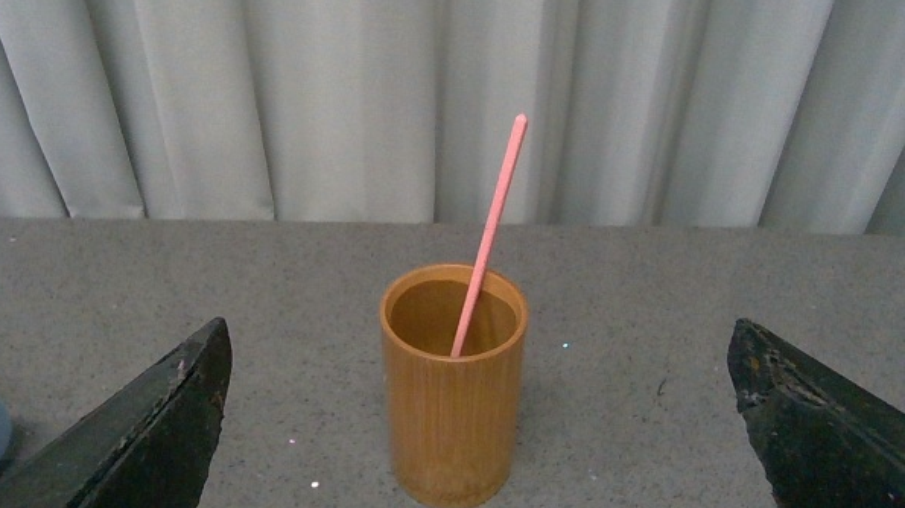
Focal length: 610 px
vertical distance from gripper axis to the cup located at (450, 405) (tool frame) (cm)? down: 18.6cm
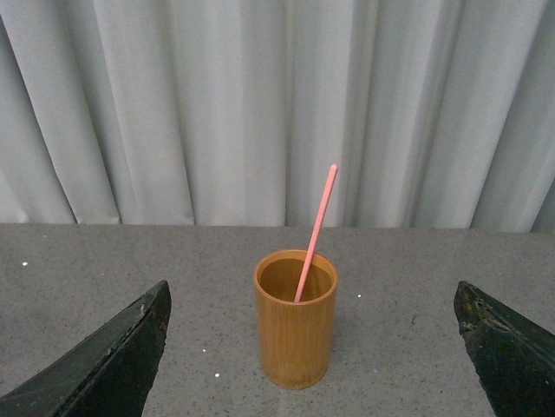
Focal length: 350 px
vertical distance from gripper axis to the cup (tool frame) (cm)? down: 18.7cm
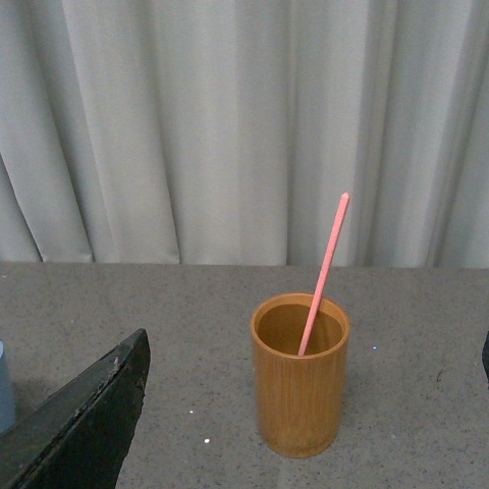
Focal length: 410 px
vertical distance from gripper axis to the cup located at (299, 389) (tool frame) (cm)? down: 18.8cm
